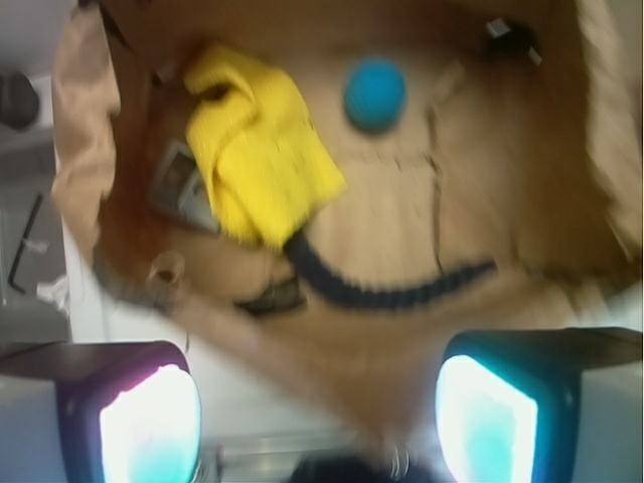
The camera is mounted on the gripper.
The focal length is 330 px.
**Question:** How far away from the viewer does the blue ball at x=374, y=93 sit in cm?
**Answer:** 22.1 cm

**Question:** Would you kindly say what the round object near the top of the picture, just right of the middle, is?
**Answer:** It is a blue ball.

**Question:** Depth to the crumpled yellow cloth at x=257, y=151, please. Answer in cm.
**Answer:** 21.3 cm

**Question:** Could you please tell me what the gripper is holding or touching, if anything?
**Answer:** Nothing, it appears empty.

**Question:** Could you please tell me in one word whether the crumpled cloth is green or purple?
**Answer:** Yellow.

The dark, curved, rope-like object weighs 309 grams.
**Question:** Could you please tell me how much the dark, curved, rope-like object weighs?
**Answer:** 309 grams.

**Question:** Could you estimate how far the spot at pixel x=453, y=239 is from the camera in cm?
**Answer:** 23.8 cm

